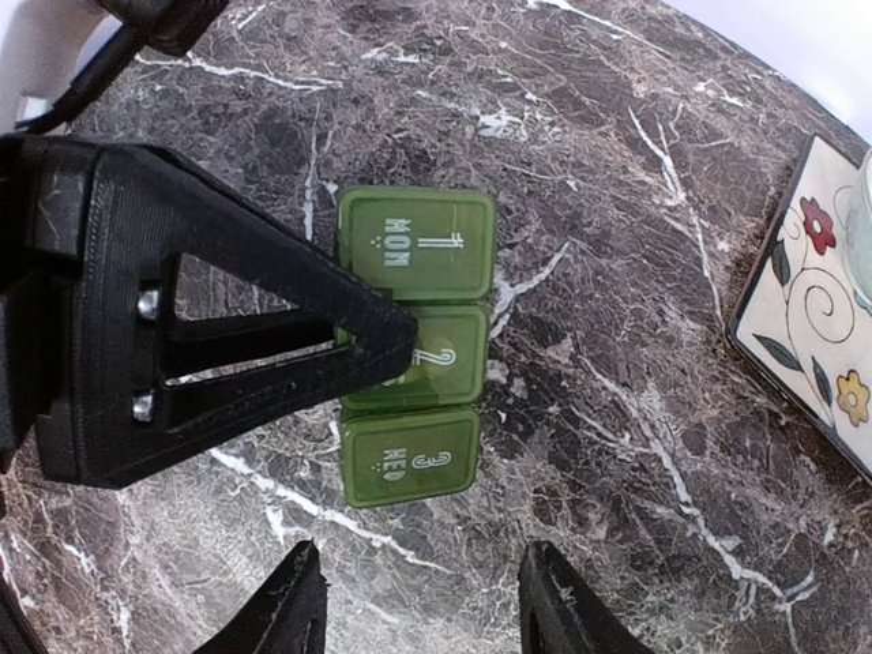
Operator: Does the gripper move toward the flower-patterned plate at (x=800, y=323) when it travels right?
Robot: yes
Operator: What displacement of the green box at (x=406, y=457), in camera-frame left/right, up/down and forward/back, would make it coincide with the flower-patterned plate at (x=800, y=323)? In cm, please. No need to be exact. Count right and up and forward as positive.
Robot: [+22, +4, +8]
